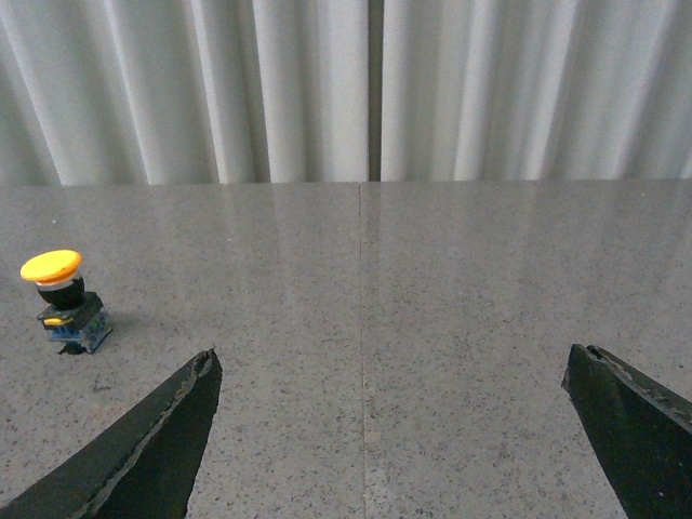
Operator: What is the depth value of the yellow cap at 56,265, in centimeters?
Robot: 30.4cm
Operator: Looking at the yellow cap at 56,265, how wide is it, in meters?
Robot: 0.037m
